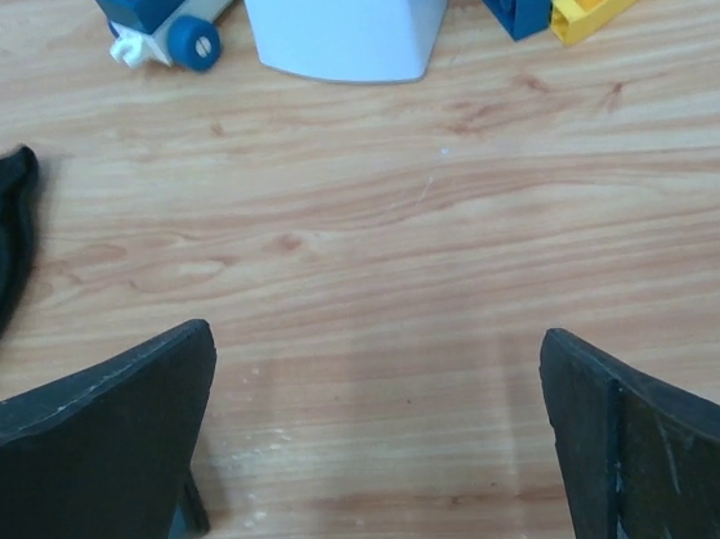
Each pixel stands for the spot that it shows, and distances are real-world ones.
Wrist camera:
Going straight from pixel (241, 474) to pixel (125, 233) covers 5.2 in.
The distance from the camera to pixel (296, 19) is 10.6 in.
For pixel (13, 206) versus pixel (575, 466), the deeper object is pixel (13, 206).
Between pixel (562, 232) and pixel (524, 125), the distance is 2.4 in.
